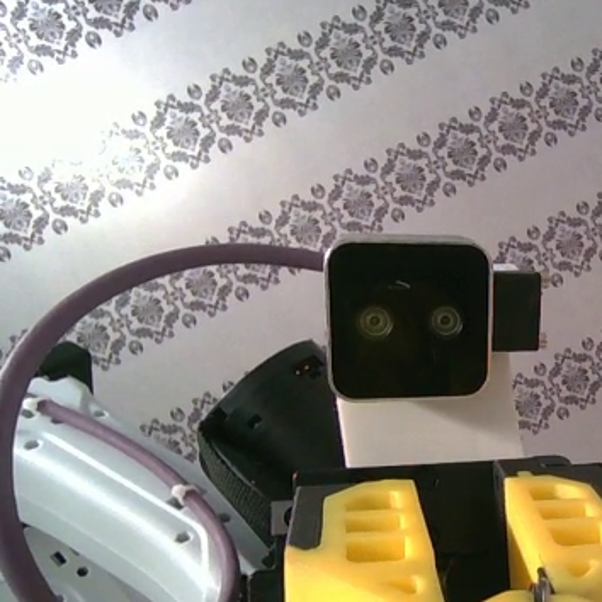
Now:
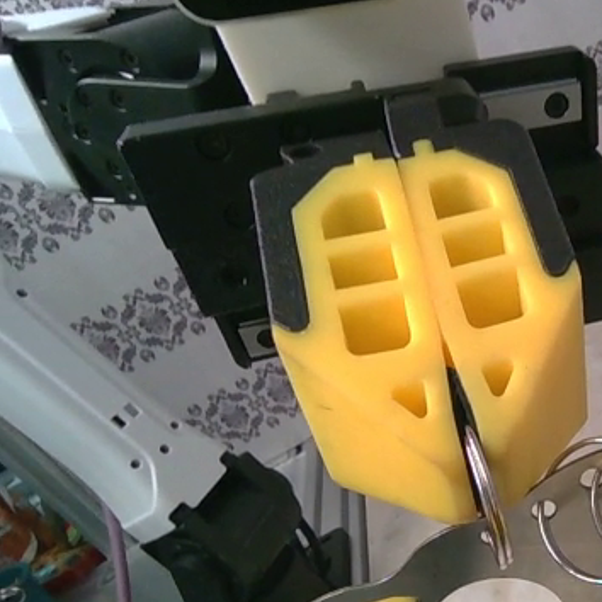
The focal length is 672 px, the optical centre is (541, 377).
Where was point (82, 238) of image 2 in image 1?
hidden
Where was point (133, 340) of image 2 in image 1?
hidden
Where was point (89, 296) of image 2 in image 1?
hidden
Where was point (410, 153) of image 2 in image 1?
moved
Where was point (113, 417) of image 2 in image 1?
out of view
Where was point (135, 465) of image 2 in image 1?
out of view
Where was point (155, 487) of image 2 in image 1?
out of view
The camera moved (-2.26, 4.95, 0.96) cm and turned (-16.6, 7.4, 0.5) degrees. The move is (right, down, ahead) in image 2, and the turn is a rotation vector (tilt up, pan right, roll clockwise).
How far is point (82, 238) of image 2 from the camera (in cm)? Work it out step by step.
Same point in image 1: hidden, so can't triangulate
Estimated depth ≈ 63.7 cm
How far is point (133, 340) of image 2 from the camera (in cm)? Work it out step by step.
Same point in image 1: hidden, so can't triangulate
Estimated depth ≈ 68.8 cm
